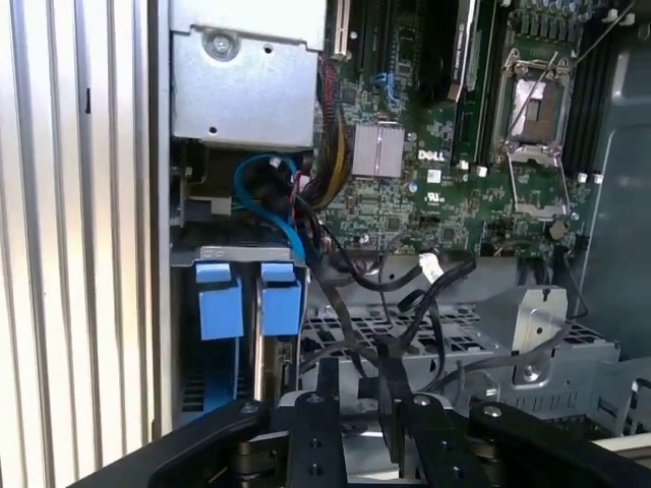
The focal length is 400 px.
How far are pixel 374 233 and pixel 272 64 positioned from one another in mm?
207

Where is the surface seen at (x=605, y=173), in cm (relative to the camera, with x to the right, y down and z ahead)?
(28.3, -7.6, 40.2)

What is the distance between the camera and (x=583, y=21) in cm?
36.4

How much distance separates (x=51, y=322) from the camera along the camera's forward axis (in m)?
0.331

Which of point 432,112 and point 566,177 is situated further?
point 566,177

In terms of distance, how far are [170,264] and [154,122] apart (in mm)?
62

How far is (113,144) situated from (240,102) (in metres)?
0.195

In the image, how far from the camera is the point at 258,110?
0.179 meters

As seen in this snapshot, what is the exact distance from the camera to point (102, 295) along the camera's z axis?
33.8 centimetres

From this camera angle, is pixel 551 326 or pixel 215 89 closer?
pixel 215 89

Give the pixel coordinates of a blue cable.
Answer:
(240, 187)

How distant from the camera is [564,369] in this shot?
0.344 m

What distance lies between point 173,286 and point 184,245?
0.021 metres

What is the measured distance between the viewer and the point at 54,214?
316 mm

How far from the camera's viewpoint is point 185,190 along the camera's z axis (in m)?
0.209

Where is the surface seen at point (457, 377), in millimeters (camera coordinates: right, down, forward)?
(94, 93, 289)

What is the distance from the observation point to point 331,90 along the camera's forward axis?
0.827 ft

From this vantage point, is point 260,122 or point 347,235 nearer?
point 260,122
